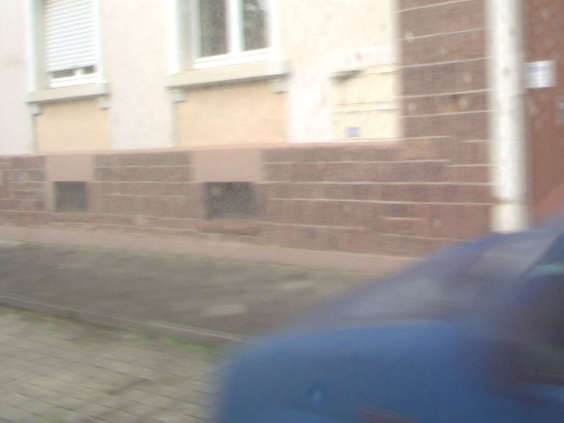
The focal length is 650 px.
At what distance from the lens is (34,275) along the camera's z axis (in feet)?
25.6

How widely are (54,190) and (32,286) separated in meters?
3.10

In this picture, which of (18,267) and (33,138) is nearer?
(18,267)

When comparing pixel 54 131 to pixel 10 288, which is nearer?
pixel 10 288

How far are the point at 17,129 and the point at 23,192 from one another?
90 centimetres

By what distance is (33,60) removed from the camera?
9974 mm

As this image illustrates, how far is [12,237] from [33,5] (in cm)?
327

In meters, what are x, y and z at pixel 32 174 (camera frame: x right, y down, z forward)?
(-3.44, -0.55, 10.24)

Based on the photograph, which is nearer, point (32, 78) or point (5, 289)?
point (5, 289)

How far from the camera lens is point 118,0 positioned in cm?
860

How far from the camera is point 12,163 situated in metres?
10.6

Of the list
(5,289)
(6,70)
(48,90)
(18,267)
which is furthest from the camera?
(6,70)

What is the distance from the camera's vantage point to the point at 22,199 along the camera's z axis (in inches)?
412

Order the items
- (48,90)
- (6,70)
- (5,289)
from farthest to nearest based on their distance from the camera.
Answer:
(6,70)
(48,90)
(5,289)

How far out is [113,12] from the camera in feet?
28.4

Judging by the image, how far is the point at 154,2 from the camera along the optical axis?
320 inches

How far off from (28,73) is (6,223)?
2214 mm

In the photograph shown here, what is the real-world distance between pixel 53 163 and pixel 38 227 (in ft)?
3.13

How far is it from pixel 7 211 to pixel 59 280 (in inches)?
157

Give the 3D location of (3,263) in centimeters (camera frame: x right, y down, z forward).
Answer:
(-324, 56, 878)

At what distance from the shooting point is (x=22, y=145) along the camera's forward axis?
1043cm

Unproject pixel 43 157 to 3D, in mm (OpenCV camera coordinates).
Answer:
(-3232, -768, 10001)

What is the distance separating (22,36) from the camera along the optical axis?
10.2 m
